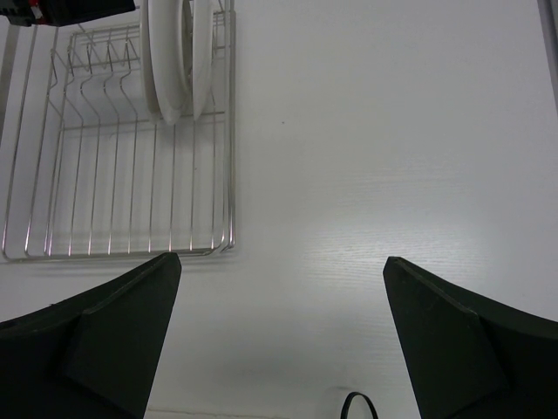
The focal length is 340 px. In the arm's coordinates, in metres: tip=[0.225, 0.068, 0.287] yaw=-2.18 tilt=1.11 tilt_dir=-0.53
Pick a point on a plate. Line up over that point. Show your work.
Plate: at (202, 34)
Spot straight below the gripper: (321, 287)
Offset right in the image ≈ -0.111 m
Offset up in the image ≈ 0.270 m
Image right, in the arm's axes = (cos(yaw), sin(yaw)) = (cos(-2.18), sin(-2.18)) = (-0.572, -0.820)
Image up, in the arm's axes = (-sin(yaw), cos(yaw)) = (0.820, -0.572)
Move = offset right * image right + offset up * image up = -0.111 * (-0.572, -0.820) + 0.270 * (0.820, -0.572) = (0.285, -0.063) m
Target = tip + move = (0.225, 0.068) + (0.285, -0.063) = (0.510, 0.005) m
Distance to move = sqrt(0.285^2 + (-0.063)^2) = 0.292 m
Lined up before the move (within 0.02 m)? 0.292 >= 0.02, so no
